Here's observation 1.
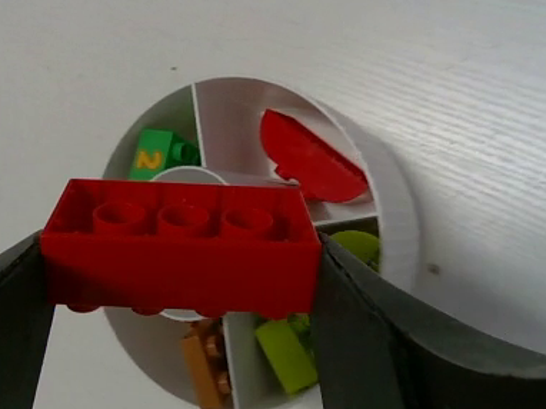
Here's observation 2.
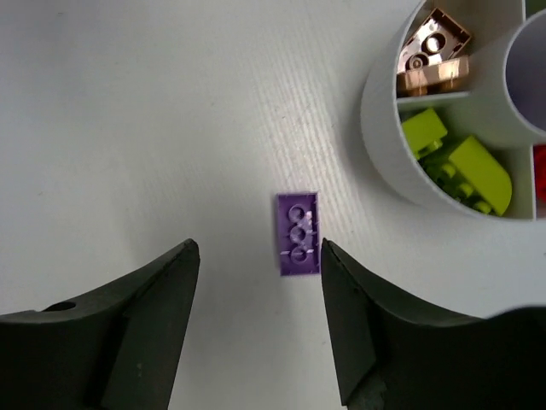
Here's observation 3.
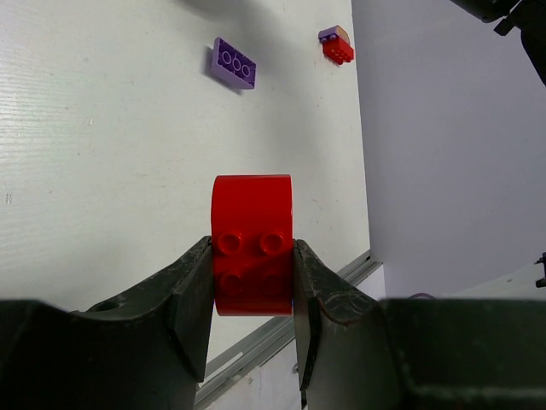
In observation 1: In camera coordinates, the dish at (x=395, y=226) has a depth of 9.1 inches.
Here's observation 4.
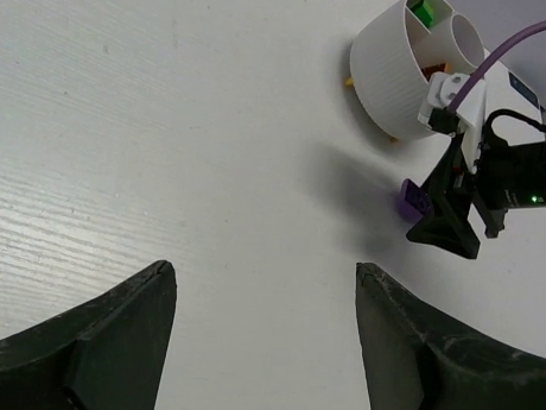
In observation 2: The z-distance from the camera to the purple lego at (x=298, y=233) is 10.1 inches.
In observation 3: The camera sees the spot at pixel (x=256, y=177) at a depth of 5.6 inches.
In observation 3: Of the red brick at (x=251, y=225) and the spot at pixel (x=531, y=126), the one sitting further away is the spot at pixel (x=531, y=126).
